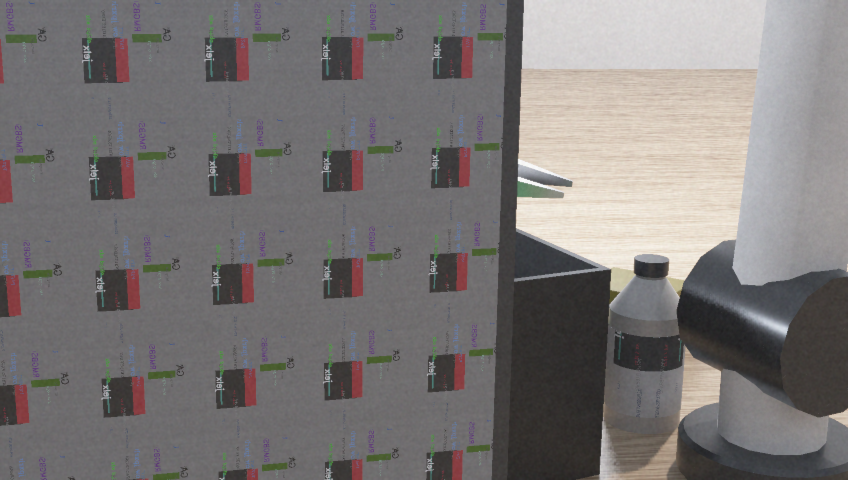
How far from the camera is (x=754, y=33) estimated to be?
4.007 meters

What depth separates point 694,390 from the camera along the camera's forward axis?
1100 millimetres

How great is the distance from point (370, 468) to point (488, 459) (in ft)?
0.213

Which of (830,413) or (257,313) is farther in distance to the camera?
(830,413)

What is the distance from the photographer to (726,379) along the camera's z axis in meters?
0.901

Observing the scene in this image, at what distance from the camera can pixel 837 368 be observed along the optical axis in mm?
851

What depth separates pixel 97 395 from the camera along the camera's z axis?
0.566 metres

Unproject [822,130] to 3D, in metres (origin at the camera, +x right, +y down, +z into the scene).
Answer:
(0.283, -0.078, 0.823)

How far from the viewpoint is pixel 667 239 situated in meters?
1.667

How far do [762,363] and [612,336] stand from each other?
0.179 metres

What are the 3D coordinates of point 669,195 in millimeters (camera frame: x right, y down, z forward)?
(416, -75, 1963)

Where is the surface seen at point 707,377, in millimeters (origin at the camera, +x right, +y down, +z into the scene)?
(278, 135, 1134)

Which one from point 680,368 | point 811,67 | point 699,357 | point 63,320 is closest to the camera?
point 63,320

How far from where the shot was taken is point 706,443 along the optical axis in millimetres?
899

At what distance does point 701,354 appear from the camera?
36.29 inches

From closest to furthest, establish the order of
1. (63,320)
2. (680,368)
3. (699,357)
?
(63,320) → (699,357) → (680,368)

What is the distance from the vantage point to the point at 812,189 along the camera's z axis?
2.731 ft

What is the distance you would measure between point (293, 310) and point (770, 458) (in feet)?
1.506

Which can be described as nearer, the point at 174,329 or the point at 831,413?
the point at 174,329

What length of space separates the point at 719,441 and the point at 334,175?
473 millimetres

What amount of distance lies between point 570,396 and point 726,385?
124 mm

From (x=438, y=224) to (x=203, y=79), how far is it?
5.38 inches
